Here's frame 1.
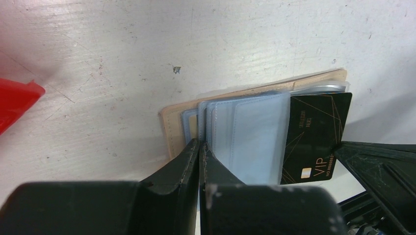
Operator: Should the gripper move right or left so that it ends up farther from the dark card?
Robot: left
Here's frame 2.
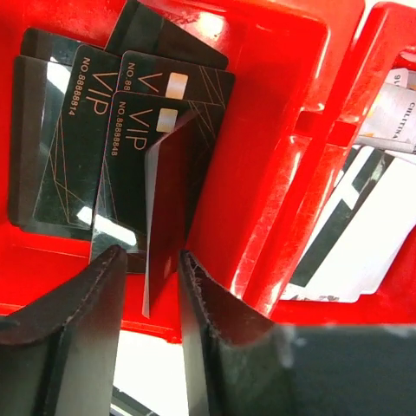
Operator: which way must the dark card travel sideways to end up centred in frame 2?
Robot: right
